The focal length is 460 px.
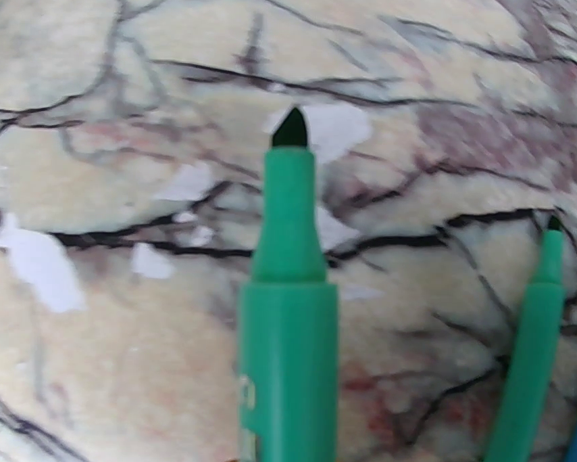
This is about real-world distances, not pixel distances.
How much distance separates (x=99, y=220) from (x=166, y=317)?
43 millimetres

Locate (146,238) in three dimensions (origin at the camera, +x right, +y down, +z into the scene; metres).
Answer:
(-0.049, 0.003, 0.151)

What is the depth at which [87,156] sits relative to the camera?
16.0 cm

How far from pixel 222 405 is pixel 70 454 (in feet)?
0.203

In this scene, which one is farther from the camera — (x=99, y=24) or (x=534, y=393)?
(x=99, y=24)

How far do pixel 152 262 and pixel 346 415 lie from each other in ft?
0.267

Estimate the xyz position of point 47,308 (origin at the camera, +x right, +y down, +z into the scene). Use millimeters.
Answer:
(-87, 29, 147)

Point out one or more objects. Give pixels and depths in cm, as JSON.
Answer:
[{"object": "green pen", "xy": [289, 308], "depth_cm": 5.8}]

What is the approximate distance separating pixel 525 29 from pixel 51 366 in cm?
23.9

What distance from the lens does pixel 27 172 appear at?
0.160m

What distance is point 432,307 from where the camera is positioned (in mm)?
142

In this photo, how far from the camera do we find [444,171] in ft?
0.502

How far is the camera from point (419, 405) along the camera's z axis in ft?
0.440

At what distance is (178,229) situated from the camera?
152 mm

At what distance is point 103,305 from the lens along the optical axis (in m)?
0.146

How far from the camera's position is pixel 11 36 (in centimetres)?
18.1

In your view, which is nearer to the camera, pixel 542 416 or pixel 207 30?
pixel 542 416
